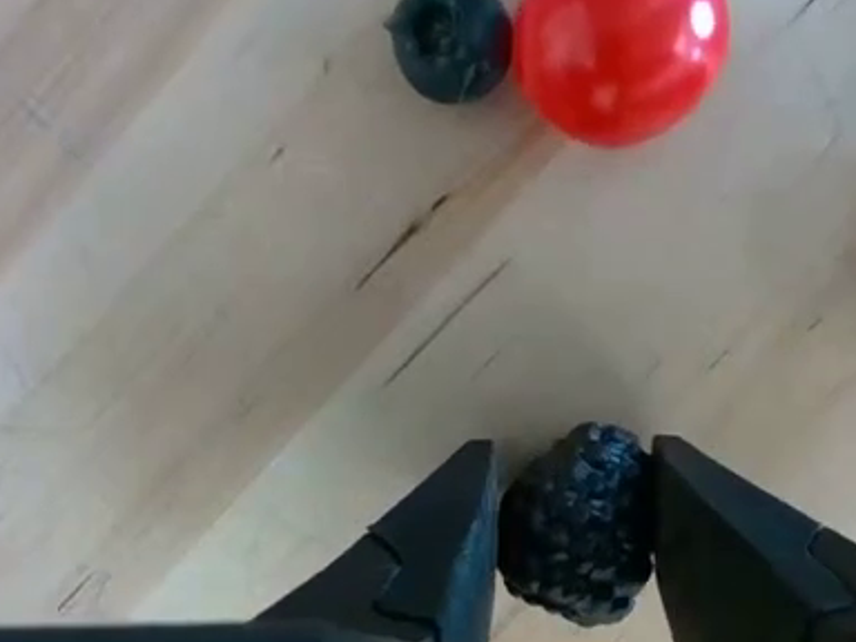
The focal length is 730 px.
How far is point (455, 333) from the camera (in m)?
0.105
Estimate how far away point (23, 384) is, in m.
0.101
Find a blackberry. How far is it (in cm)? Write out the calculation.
Pixel: (576, 522)
Opposite edges: (572, 620), (582, 424)
Size in pixels = sqrt((582 - 572)^2 + (620 - 424)^2) = 196 px
Physical size: about 2.8 cm
Distance from the camera = focal length * physical size / size in pixels = 730 * 2.8 / 196 = 10.4 cm
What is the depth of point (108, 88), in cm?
9.3
